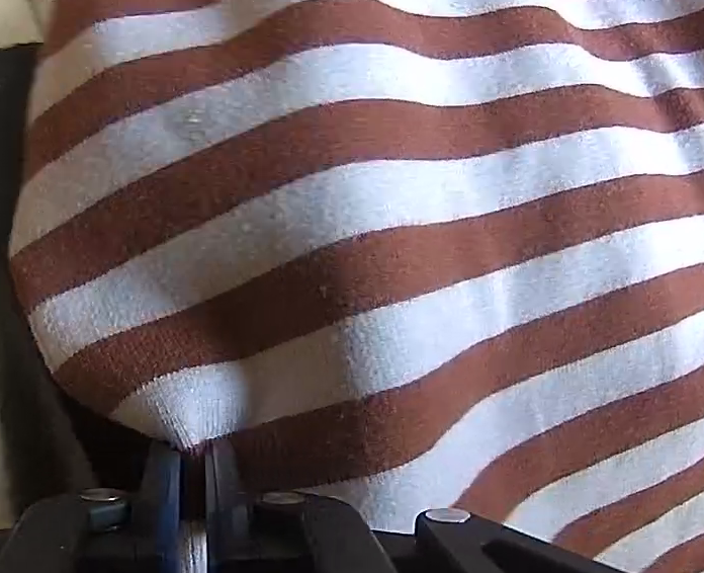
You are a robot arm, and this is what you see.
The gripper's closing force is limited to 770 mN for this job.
Can you tell how far the brown-and-white striped garment near (473, 222) is from the camera? Reply in plain English.
The camera is 0.181 m from the brown-and-white striped garment near (473, 222).
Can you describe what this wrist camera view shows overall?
A piece of striped fabric, brown and white, fills most of the view. The dark jaws of a gripper are at the bottom, pinching the cloth near its lower left edge. A dark area shows along the left side.
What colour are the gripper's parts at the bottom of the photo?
They are mostly black.
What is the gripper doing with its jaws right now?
It is pinching a bit of the striped fabric between its jaws.
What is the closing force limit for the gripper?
770 mN
For this image, is the spot at pixel (86, 165) less than 0.065 m away from the camera? Write 1 for yes and 0 for no.
0
